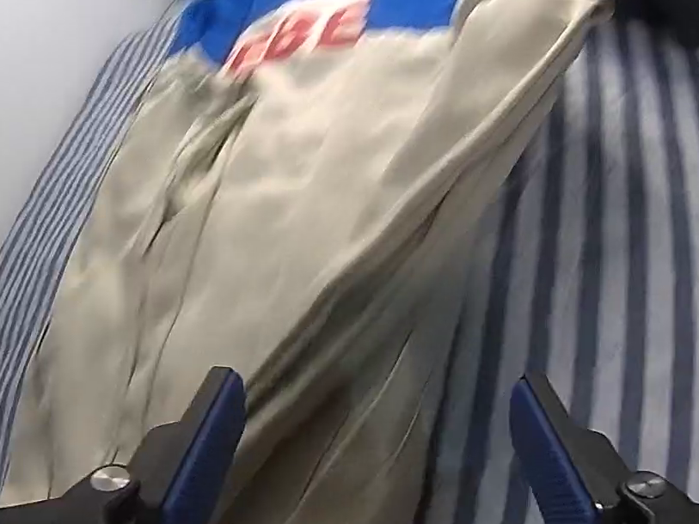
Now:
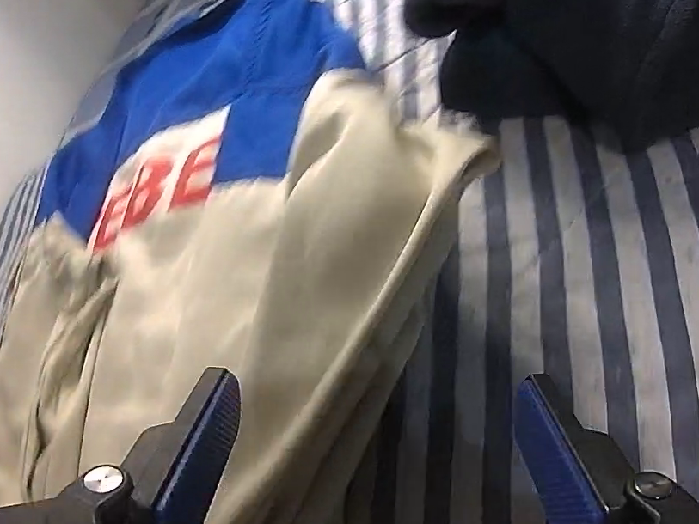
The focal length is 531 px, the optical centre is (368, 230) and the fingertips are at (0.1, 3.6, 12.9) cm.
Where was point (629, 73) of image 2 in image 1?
out of view
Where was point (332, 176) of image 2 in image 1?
[498, 11]
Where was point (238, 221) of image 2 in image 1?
[388, 56]
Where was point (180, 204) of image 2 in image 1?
[326, 45]
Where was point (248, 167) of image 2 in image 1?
[397, 22]
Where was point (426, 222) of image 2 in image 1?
[562, 42]
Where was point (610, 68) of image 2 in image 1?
out of view
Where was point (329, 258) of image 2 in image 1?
[487, 63]
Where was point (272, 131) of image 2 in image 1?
[419, 1]
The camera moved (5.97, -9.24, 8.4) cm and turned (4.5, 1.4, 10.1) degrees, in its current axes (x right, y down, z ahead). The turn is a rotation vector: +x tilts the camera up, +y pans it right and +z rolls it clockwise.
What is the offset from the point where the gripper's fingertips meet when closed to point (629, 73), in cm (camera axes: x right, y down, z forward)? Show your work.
Same point in image 1: out of view, so can't triangulate
Estimated depth ≈ 18.2 cm
Right of the camera ≈ 10.2 cm
Down from the camera ≈ -6.1 cm
From the fingertips = (right, down, depth) - fingertips = (10.2, -6.1, 18.2) - (0.1, 3.6, 12.9) = (10.1, -9.7, 5.3) cm
Between the fingers? no
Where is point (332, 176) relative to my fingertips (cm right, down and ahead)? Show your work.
Same point in image 1: (498, 11)
Lens distortion: too large to triangulate
Estimated depth ≈ 18.0 cm
Right of the camera = (x - centre x) * depth / focal length = (332 - 368) * 18.0 / 531 = -1.2 cm
Down from the camera = (y - centre y) * depth / focal length = (176 - 230) * 18.0 / 531 = -1.8 cm
From the fingertips = (right, down, depth) - fingertips = (-1.2, -1.8, 18.0) - (0.1, 3.6, 12.9) = (-1.3, -5.4, 5.1) cm
Between the fingers? no
